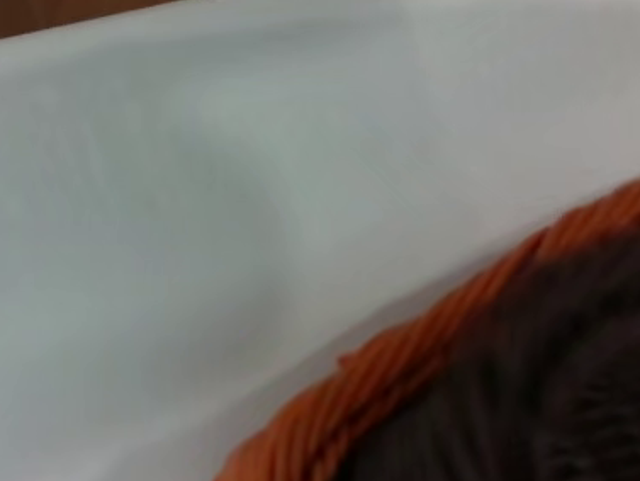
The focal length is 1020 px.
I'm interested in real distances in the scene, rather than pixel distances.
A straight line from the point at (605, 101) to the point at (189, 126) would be 18 centimeters long.
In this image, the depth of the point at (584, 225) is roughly 27 centimeters.
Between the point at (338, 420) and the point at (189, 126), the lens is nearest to the point at (338, 420).
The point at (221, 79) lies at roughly 31 centimeters from the camera.
